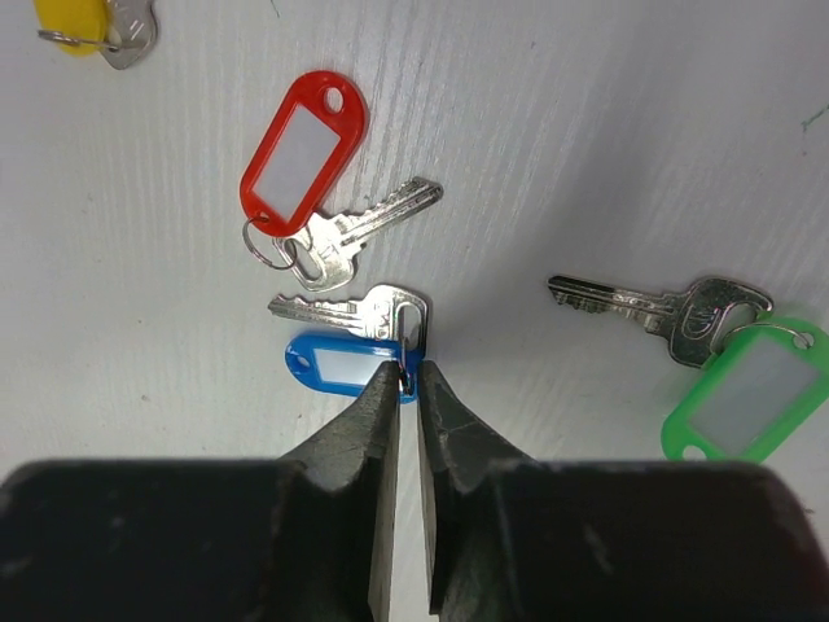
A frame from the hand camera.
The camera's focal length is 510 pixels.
> Dragging a cursor across the photo from the left edge to the right edge, which would it pass first, the green tag near column 767, row 382 or the blue-tagged key near column 334, row 363?
the blue-tagged key
> Which way should the camera pan to bring the green tag near column 767, row 382 to the centre of the view, left or right?
right
